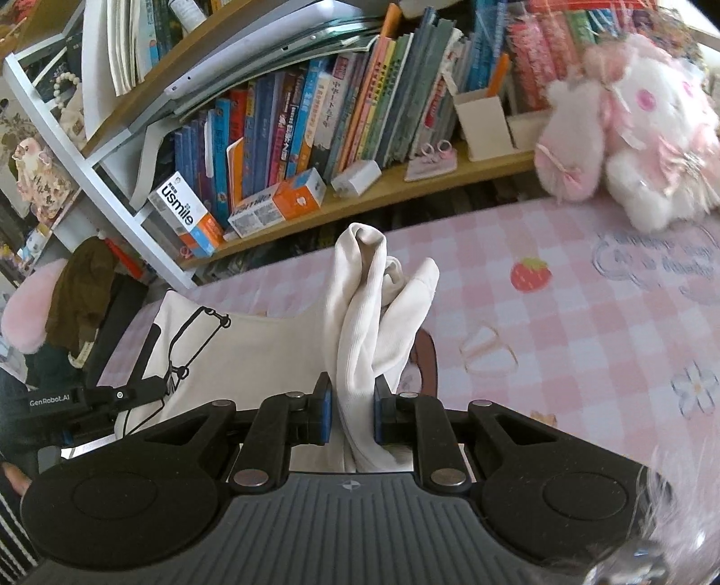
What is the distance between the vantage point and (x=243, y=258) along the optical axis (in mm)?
597

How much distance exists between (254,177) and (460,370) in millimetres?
411

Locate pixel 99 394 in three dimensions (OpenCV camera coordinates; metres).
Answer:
(-0.191, 0.074, 0.199)

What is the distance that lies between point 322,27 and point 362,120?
150mm

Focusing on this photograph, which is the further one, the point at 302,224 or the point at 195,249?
the point at 195,249

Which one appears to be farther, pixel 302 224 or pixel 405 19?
pixel 302 224

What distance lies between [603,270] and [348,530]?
29.1cm

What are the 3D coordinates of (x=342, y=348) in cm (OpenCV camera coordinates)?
(-0.2, 1.8, 12.5)

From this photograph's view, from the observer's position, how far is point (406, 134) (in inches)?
15.30

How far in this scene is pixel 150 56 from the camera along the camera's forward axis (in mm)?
317

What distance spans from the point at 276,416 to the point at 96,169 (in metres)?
0.613

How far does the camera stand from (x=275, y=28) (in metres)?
0.234

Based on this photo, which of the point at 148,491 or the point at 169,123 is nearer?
the point at 148,491

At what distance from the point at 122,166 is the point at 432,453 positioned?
2.270ft

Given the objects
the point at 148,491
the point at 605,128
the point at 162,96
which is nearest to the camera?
the point at 148,491

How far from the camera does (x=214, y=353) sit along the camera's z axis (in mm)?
213

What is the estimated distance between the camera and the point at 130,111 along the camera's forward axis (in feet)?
1.186

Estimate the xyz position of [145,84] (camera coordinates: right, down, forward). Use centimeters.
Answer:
(-25.4, -27.0, 30.0)

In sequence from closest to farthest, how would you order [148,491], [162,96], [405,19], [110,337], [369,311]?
[148,491]
[369,311]
[405,19]
[162,96]
[110,337]

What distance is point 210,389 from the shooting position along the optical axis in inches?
7.75

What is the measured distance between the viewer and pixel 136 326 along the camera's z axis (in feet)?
2.012

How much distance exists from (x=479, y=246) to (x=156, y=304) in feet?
2.033

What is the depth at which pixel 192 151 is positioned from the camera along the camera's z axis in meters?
0.464
